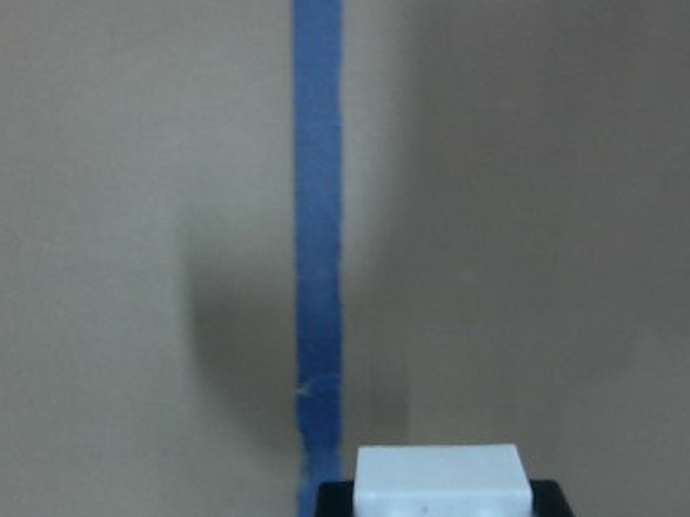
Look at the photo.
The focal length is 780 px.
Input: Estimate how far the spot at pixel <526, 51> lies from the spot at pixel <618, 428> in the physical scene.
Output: 3.4 inches
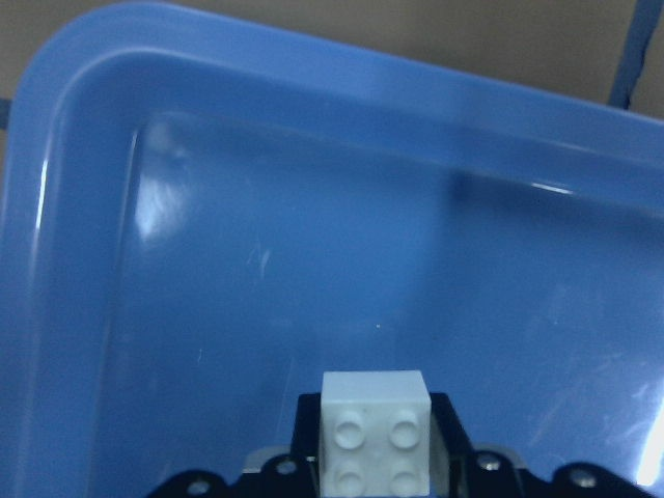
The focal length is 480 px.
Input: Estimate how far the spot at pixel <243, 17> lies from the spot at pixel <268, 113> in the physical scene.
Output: 1.3 inches
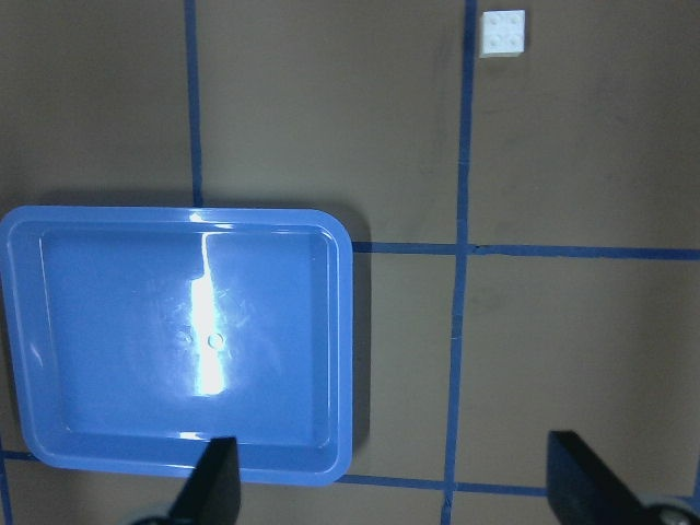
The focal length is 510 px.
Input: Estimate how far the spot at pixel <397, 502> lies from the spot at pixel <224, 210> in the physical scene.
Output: 13.3 inches
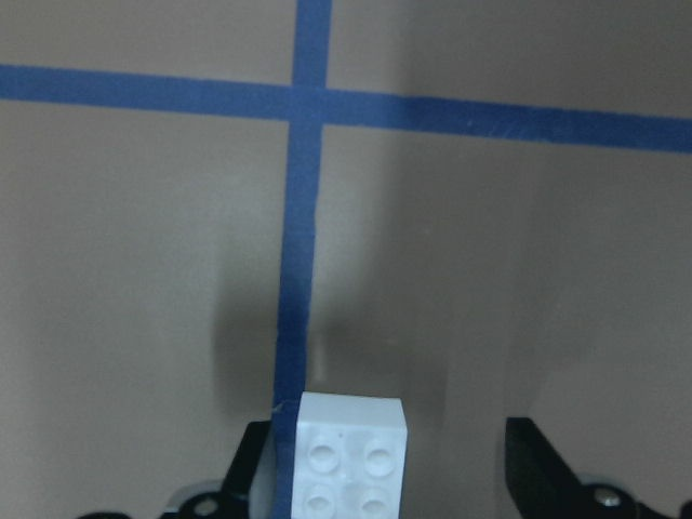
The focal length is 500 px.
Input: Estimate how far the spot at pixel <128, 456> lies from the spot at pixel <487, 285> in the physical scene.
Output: 5.2 inches
